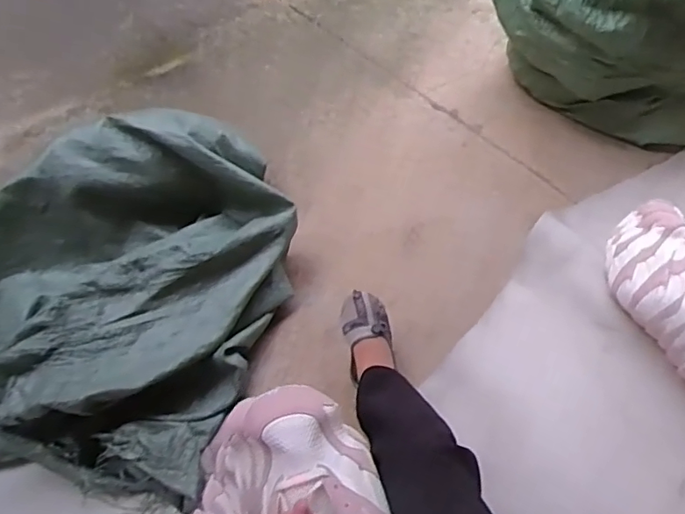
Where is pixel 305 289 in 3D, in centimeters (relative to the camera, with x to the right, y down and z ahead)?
(-7.5, 6.9, 118.4)

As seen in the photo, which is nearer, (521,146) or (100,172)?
(100,172)

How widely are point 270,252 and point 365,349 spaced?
0.947 ft

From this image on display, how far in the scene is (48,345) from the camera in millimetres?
991

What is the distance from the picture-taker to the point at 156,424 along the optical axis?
101.4 centimetres

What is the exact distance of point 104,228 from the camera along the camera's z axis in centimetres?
112.3

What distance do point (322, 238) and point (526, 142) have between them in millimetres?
600

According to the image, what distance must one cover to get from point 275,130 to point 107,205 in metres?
0.54

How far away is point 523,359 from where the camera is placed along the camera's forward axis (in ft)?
3.38

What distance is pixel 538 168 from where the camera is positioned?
131.7 centimetres

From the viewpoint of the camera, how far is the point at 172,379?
1.03m

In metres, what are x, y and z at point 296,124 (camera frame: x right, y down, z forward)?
(-0.125, -0.371, 1.512)

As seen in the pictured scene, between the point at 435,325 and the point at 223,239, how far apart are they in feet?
1.48

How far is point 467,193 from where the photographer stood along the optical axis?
1281mm

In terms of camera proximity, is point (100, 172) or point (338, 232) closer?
point (100, 172)

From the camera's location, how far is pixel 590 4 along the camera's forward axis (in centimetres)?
108.3

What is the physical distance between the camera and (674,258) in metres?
0.92

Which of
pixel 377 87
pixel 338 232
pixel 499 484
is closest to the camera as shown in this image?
pixel 499 484

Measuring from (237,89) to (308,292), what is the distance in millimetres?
806

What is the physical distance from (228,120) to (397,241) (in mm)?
628

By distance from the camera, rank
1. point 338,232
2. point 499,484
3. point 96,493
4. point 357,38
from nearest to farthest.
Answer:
point 499,484 → point 96,493 → point 338,232 → point 357,38

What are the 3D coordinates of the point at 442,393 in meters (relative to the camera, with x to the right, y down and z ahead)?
(0.188, 0.252, 1.000)

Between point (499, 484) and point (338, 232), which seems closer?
point (499, 484)
